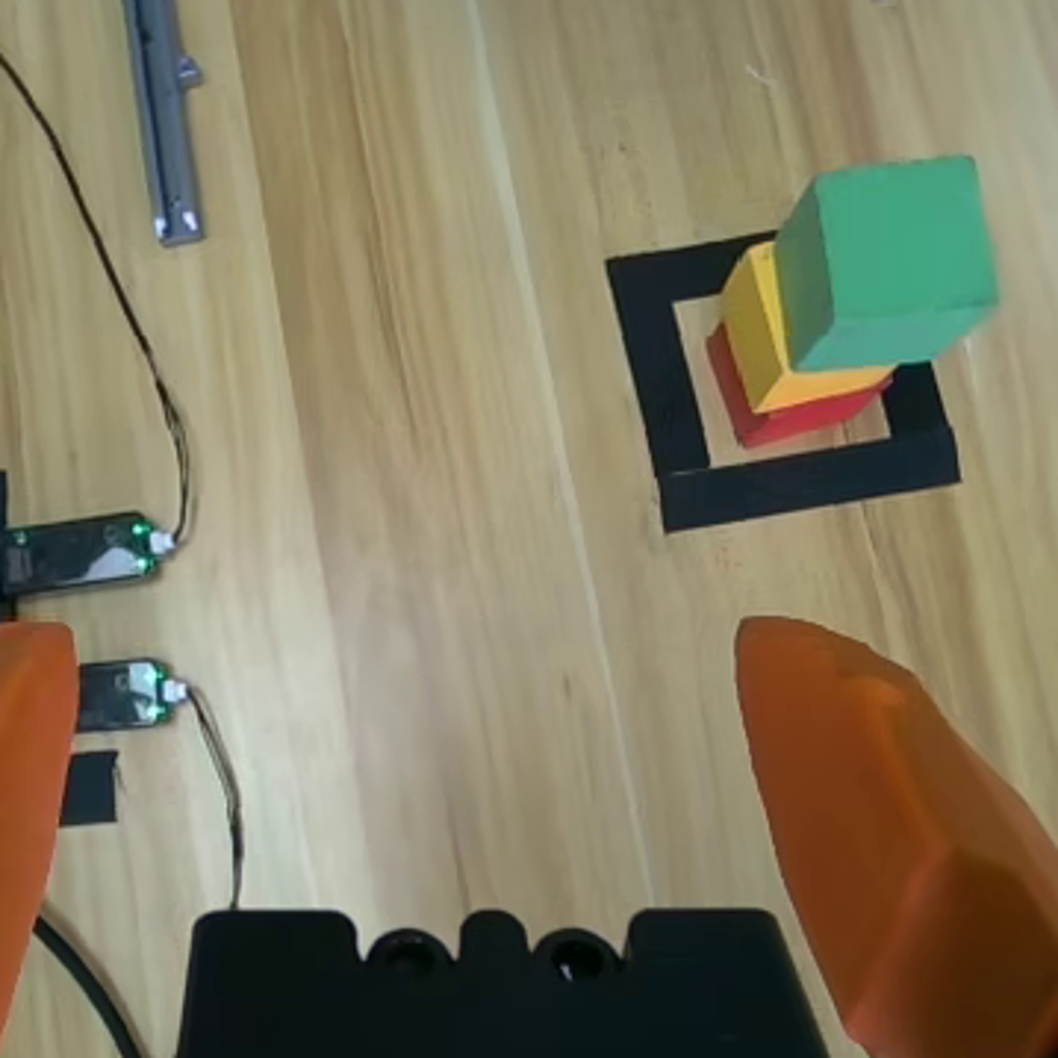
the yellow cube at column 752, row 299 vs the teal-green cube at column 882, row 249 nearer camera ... teal-green cube
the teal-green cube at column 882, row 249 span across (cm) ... 5.2
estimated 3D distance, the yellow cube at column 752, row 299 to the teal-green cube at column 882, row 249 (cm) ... 5.2
